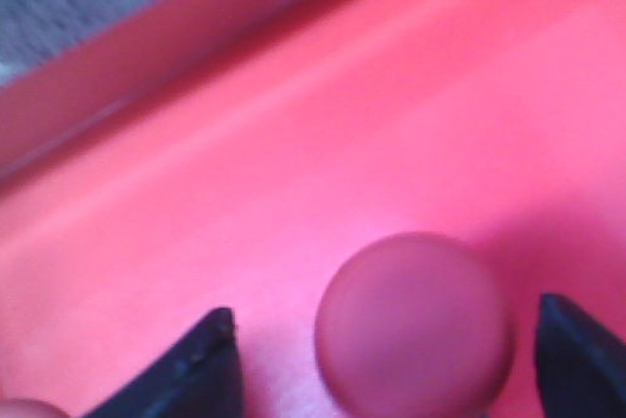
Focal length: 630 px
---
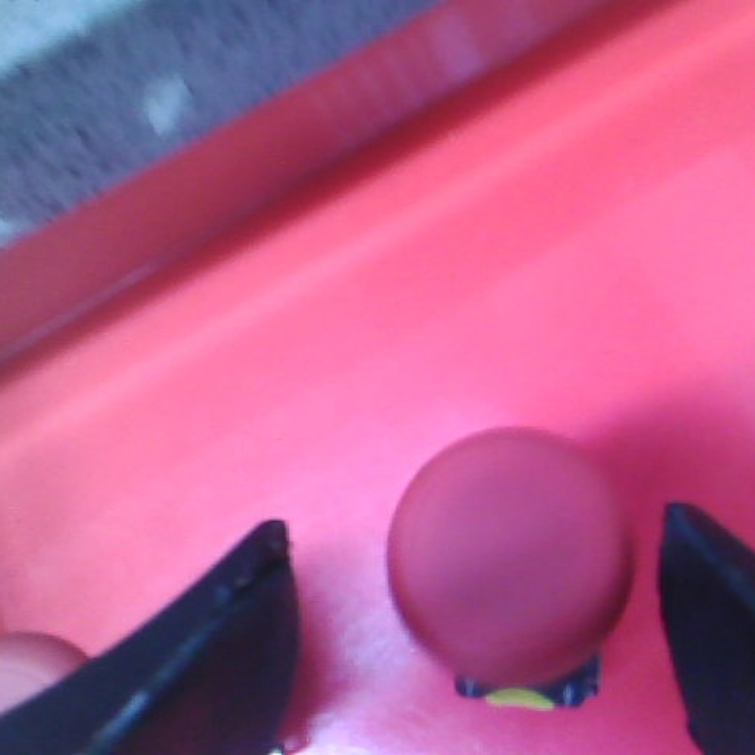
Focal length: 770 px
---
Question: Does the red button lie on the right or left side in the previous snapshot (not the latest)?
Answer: Right.

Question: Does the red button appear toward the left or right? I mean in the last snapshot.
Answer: Right.

